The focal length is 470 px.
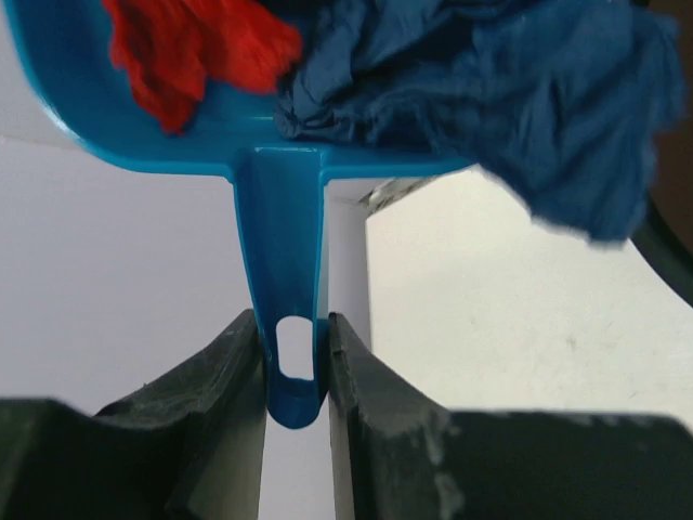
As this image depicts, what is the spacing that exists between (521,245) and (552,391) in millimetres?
147

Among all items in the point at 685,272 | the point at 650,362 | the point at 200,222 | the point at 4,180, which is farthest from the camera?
the point at 200,222

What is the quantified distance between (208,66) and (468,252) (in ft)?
1.59

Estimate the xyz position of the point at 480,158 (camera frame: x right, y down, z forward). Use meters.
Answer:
(0.027, -0.020, 0.097)

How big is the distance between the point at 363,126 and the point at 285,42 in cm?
2.4

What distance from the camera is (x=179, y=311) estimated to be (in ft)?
1.92

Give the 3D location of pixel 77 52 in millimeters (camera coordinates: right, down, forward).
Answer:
(-61, -47, 102)

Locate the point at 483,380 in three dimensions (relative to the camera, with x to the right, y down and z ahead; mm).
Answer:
(147, 131, 515)

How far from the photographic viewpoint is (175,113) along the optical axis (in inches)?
4.36

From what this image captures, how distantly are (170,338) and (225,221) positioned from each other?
0.18 meters

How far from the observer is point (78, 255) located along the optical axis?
535 mm

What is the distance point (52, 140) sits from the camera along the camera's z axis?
1.775 ft

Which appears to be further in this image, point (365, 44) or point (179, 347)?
point (179, 347)

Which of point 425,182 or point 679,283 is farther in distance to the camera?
point 425,182

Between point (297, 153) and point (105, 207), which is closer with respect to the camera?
point (297, 153)

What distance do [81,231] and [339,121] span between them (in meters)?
0.54

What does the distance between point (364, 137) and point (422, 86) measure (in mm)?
16

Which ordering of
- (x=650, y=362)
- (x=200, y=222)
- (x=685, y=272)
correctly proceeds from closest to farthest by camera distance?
(x=685, y=272)
(x=650, y=362)
(x=200, y=222)

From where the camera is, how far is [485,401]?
509mm

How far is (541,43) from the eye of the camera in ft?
0.29

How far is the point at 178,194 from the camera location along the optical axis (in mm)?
622

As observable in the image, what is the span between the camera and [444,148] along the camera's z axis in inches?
3.88

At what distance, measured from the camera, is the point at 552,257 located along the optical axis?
0.47m
